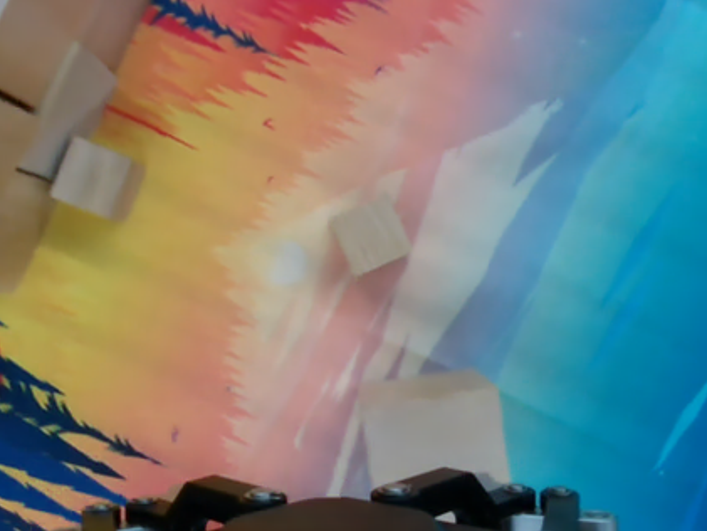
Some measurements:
please estimate depth for pixel [511, 91]
Answer in centimeters.
38.3
Measure the straight-line distance from pixel [439, 278] to pixel [457, 352]. Answer in centimeters.
3.8
From the camera, how far is pixel [625, 254]? Answer in centimeters.
38.5
What depth would a depth sensor at the camera report for pixel [514, 392]? Answer in centimeters.
38.4
Work out how far pixel [439, 278] is from the camera's viewpoint. Answer in centimeters.
38.2
Estimate how far from the lens pixel [457, 352] is. Answer in centimeters.
38.3
If I'm looking through this camera, how far away is pixel [682, 417]? Answer in centimeters.
38.6
What is the depth value of pixel [553, 79]? Answer in centimeters.
38.3
